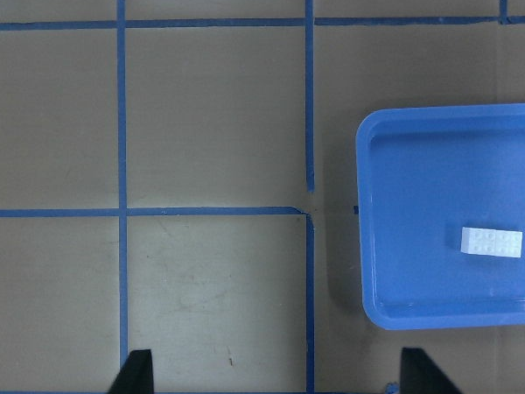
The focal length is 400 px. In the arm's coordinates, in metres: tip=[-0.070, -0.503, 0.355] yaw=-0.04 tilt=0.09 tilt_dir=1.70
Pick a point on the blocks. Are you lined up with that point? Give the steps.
Blocks: pixel (490, 241)
Spot straight below the gripper: (262, 248)
Gap right in the picture ≈ 0.281 m
Gap up in the picture ≈ 0.008 m
Picture right, in the arm's axes = (cos(yaw), sin(yaw)) = (cos(-0.04), sin(-0.04)) = (0.999, -0.040)
Picture up, in the arm's axes = (-sin(yaw), cos(yaw)) = (0.040, 0.999)
Move = gap right * picture right + gap up * picture up = 0.281 * (0.999, -0.040) + 0.008 * (0.040, 0.999) = (0.281, -0.003) m
New position = tip + move = (-0.070, -0.503) + (0.281, -0.003) = (0.211, -0.506) m
Distance to move = sqrt(0.281^2 + (-0.003)^2) = 0.281 m
Lined up (within 0.02 m)? 0.281 >= 0.02, so no
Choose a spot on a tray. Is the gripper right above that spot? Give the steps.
Tray: pixel (364, 257)
Spot straight below the gripper: (262, 248)
Gap right in the picture ≈ 0.122 m
Gap up in the picture ≈ -0.009 m
Picture right, in the arm's axes = (cos(yaw), sin(yaw)) = (cos(-0.04), sin(-0.04)) = (0.999, -0.040)
Picture up, in the arm's axes = (-sin(yaw), cos(yaw)) = (0.040, 0.999)
Move = gap right * picture right + gap up * picture up = 0.122 * (0.999, -0.040) + (-0.009) * (0.040, 0.999) = (0.122, -0.014) m
New position = tip + move = (-0.070, -0.503) + (0.122, -0.014) = (0.052, -0.517) m
Distance to move = sqrt(0.122^2 + (-0.014)^2) = 0.123 m
Lined up (within 0.02 m)? 0.123 >= 0.02, so no
